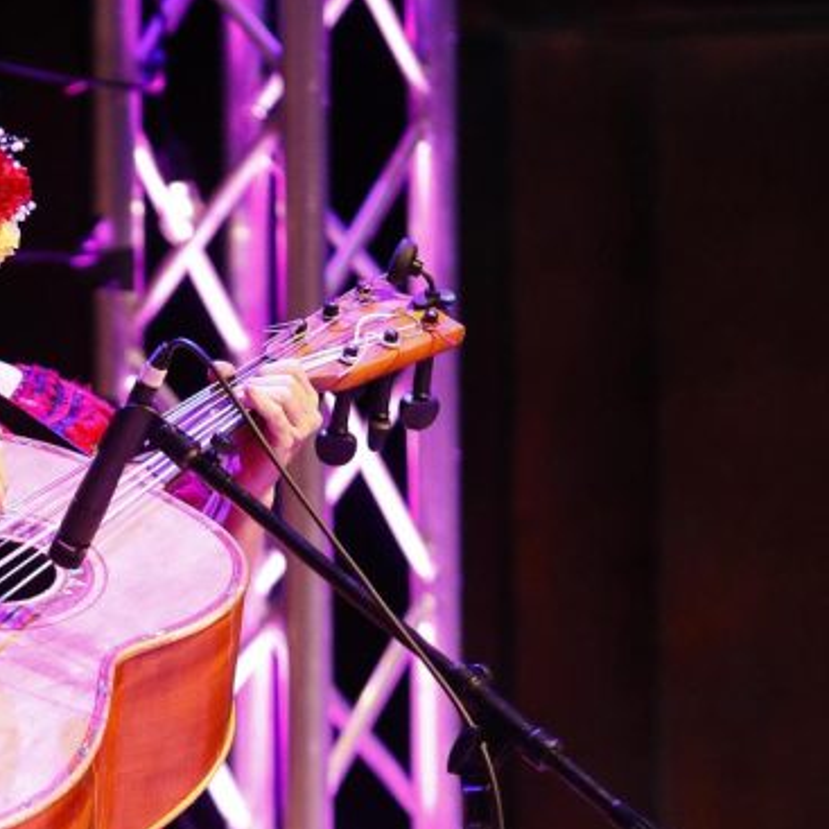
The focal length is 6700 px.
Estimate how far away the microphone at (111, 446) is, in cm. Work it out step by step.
Opposite edges: (170, 353), (56, 566)
Real span across the line of sight ≈ 20.4 cm
Span in the image = √((170 − 56)² + (566 − 353)²) = 242 px
Distance = focal length × real span ÷ span in the image = 6700 × 20.4 ÷ 242 = 564.8 cm
